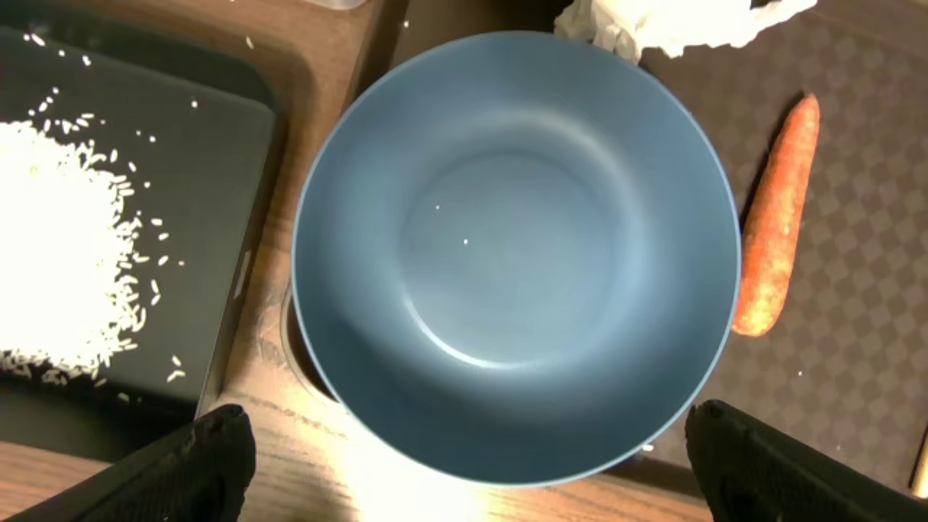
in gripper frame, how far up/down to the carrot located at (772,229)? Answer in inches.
down: 0.8 inches
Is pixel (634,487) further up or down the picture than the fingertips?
down
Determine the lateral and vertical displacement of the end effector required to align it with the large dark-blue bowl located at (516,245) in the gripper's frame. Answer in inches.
right: 1.1 inches, down: 1.2 inches
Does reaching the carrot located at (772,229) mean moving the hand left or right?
right
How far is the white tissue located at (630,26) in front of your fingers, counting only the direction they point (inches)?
7.6 inches
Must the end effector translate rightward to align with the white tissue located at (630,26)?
yes
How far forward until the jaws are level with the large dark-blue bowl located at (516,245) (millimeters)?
160 millimeters
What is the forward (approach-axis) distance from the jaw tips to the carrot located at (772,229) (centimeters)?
15.6 centimeters
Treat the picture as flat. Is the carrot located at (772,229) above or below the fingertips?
above
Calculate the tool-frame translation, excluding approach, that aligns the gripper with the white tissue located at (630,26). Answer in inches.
right: 3.2 inches, up: 2.9 inches
